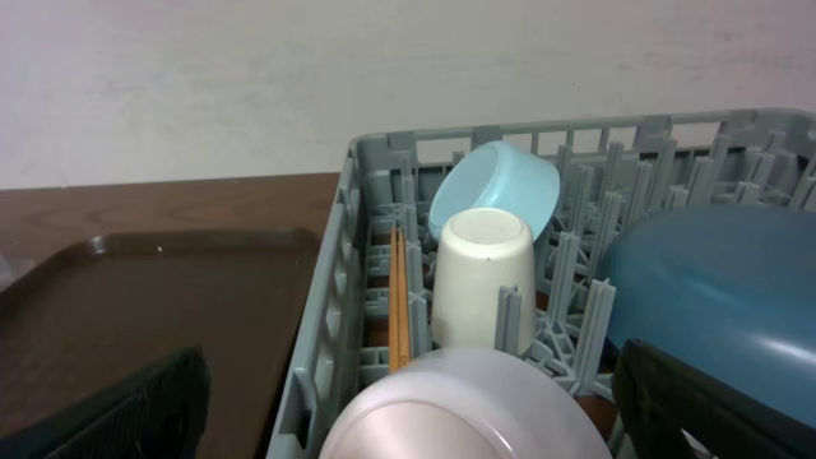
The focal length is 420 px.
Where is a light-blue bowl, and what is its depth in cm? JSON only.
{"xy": [502, 179], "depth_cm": 30.4}
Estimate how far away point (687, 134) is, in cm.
46.7
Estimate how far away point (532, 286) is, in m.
0.263
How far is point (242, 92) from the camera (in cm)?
57.0
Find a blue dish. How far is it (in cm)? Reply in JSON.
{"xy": [709, 267], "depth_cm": 23.0}
